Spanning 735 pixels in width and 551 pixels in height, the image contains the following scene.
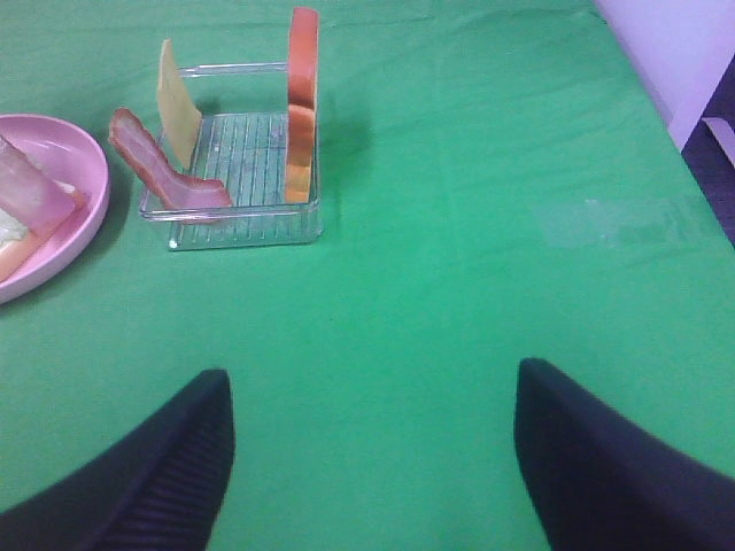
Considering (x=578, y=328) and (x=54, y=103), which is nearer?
(x=578, y=328)

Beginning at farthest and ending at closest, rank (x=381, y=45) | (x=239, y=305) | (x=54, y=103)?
(x=381, y=45), (x=54, y=103), (x=239, y=305)

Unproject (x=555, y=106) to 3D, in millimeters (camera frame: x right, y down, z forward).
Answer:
(184, -146, 568)

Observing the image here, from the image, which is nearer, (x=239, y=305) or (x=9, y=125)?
(x=239, y=305)

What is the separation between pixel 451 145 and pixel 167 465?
0.48m

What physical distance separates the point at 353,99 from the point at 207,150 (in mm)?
153

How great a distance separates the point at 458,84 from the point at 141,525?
1.878ft

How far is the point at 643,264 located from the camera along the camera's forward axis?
1.453ft

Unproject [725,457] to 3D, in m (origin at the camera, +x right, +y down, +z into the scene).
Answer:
(0.216, 0.122, 0.350)

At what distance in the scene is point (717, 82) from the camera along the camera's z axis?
532 millimetres

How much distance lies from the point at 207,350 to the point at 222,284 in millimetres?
57

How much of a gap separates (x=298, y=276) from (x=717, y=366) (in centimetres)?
29.7

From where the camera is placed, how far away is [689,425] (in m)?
0.36

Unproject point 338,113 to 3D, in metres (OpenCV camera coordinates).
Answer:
(-0.029, -0.139, 0.564)

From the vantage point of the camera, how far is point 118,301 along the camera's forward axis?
1.396ft

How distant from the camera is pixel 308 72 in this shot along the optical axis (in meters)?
0.40

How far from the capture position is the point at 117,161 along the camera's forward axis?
52.1 cm

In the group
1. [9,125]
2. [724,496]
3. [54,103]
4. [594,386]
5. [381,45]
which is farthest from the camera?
[381,45]

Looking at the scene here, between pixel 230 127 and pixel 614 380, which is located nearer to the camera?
pixel 614 380

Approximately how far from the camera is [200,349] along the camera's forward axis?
1.311ft

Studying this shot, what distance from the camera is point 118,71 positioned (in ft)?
2.00

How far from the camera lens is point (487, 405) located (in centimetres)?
37.1

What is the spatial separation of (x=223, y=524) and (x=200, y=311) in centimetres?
14.9
